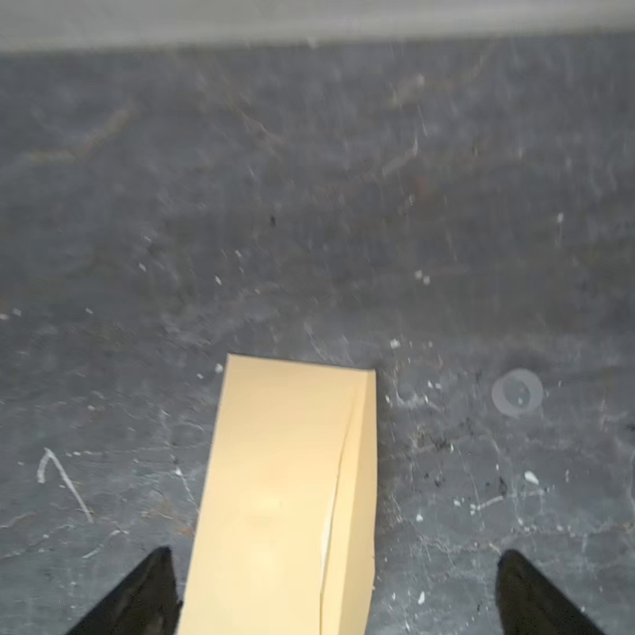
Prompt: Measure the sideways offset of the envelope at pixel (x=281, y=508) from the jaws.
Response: 3.7 cm left

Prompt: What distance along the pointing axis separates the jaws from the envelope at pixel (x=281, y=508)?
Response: 13.5 cm

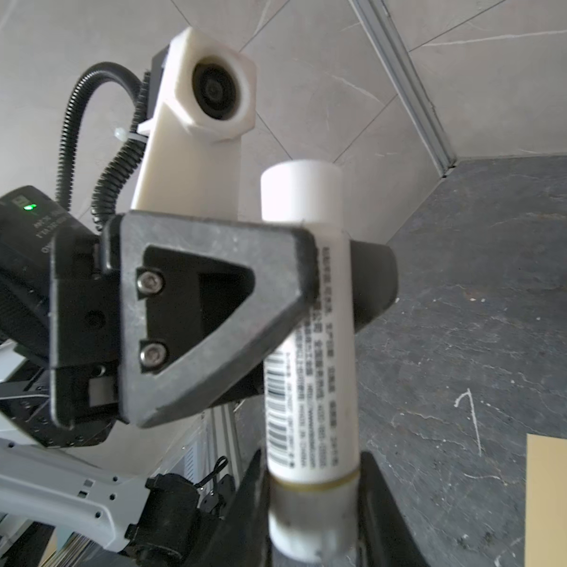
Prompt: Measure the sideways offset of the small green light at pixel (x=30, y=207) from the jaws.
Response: 14.2 cm left

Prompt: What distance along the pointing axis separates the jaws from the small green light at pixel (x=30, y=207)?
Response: 9.9 cm

